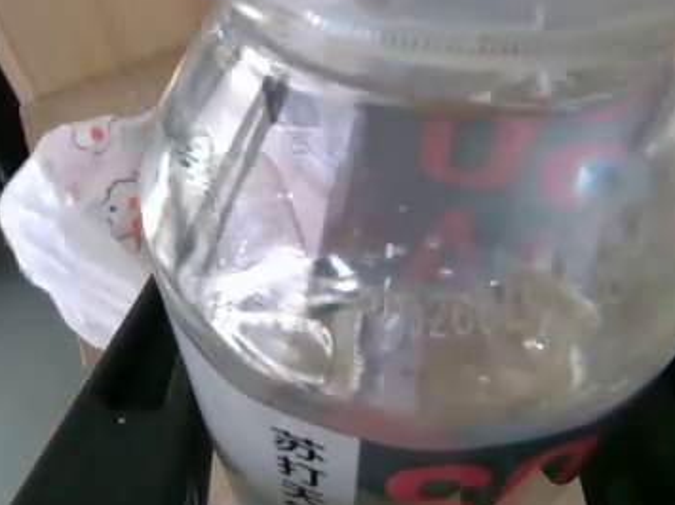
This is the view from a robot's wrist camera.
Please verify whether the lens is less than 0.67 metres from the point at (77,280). yes
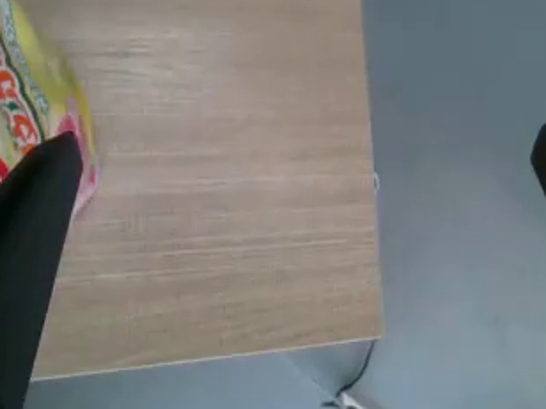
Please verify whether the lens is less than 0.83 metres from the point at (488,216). no
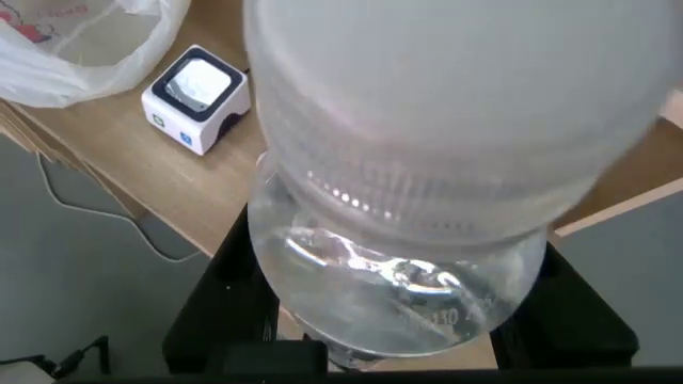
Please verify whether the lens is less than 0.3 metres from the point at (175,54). no
